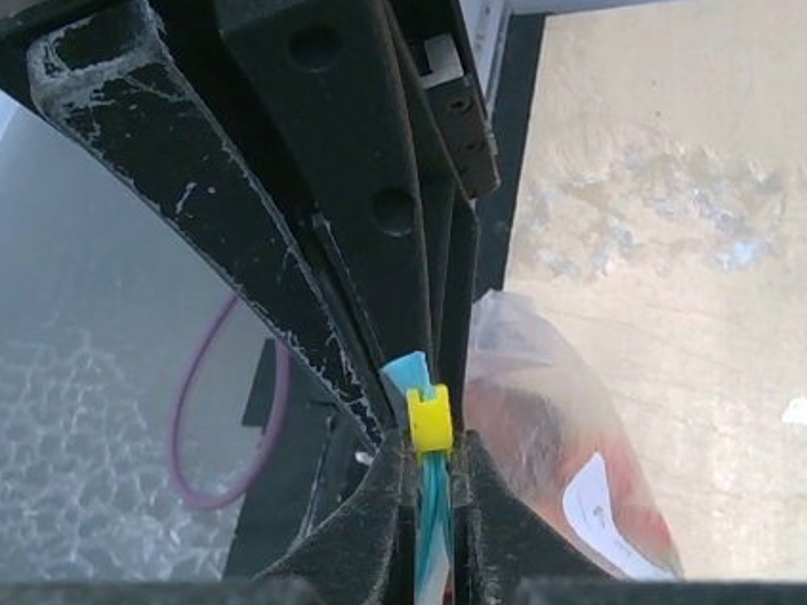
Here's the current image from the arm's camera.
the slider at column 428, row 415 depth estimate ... 146 millimetres.
